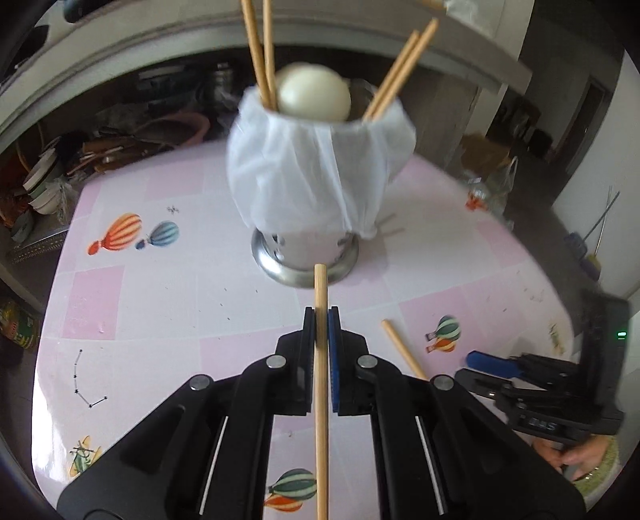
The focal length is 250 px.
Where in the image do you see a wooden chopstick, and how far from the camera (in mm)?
[320,280], 138 mm

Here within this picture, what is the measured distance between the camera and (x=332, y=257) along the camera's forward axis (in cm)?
23.5

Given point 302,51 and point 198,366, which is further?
point 302,51

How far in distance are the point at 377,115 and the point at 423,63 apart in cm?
32.3

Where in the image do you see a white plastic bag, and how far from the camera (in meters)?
[311, 175], 0.139 meters

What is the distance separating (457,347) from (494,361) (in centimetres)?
5.1

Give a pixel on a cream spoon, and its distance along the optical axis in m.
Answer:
(314,95), 0.152 m

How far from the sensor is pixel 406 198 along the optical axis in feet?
1.168

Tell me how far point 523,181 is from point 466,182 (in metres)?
2.011

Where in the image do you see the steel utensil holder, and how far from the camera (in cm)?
(306, 255), 22.4 cm

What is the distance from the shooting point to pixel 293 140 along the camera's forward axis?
0.403 feet

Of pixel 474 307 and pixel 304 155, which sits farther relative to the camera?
pixel 474 307

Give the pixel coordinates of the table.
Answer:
[160, 288]

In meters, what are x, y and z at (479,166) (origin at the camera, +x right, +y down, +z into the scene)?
(0.688, -0.385, 0.861)

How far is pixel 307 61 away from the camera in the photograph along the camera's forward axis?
631 millimetres

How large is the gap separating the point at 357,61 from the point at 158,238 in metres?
0.761

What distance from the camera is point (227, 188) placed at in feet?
1.035

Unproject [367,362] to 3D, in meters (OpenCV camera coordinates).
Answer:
(0.016, 0.038, 0.079)

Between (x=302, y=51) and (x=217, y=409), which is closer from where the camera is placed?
(x=217, y=409)

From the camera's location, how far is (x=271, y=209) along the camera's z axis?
0.155 metres

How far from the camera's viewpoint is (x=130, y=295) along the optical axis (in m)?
0.206

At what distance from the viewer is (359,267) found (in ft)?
0.880
